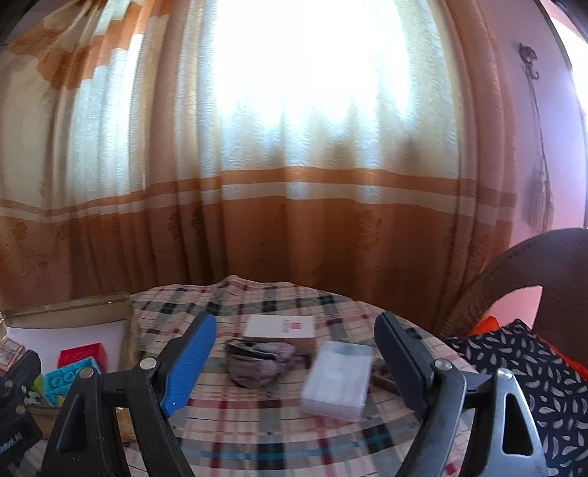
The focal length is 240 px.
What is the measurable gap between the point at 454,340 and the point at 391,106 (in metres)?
0.468

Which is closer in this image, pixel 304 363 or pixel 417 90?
pixel 304 363

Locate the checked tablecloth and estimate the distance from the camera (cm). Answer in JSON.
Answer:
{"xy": [252, 445], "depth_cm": 13.1}

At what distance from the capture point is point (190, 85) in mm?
511

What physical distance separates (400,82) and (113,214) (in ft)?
3.295

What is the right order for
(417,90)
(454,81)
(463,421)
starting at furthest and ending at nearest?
(417,90) → (454,81) → (463,421)

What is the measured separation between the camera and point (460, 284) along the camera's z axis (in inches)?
14.93

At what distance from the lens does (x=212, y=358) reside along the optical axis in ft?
0.760

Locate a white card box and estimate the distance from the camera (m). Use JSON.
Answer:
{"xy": [280, 327], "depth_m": 0.250}

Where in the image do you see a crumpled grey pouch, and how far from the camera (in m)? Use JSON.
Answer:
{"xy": [256, 361], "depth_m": 0.193}

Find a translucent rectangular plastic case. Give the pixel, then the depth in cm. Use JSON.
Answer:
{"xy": [336, 375], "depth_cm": 18.0}

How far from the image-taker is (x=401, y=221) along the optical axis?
1.559 ft

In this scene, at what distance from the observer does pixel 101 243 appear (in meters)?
0.793

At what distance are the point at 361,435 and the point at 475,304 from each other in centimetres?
36.2

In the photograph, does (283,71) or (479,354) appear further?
(283,71)

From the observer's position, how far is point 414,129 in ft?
1.469

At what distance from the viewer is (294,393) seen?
18.6 centimetres

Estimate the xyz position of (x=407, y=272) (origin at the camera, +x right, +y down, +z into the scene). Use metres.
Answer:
(0.257, 0.074, 0.497)

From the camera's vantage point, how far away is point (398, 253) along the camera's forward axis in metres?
0.486

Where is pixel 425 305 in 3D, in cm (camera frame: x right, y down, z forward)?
(28.8, 14.3, 45.1)

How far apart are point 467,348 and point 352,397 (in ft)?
0.858
